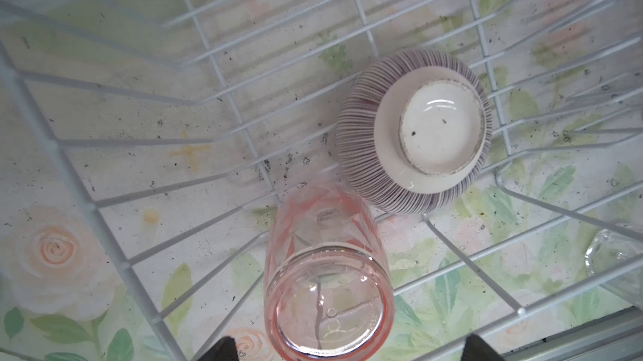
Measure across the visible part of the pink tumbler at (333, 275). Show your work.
True size ≈ 5.8 cm
Edge pixels: (263, 277), (389, 274)
Size in the image = √((389 - 263)² + (277 - 274)²) = 126 px
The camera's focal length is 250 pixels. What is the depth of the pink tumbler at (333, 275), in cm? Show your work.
Distance = focal length × true size / size in the image = 250 × 5.8 / 126 = 11.5 cm
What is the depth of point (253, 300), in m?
0.23
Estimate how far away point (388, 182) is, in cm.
16.1
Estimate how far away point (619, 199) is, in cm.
24.9
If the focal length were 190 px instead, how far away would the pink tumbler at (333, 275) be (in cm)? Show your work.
Distance = focal length × true size / size in the image = 190 × 5.8 / 126 = 8.7 cm
